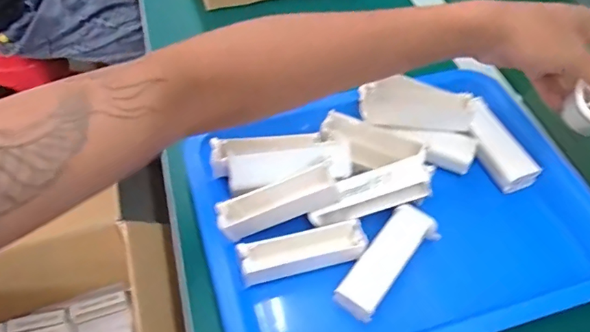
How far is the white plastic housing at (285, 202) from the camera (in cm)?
41.0
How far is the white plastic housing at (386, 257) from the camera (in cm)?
39.8
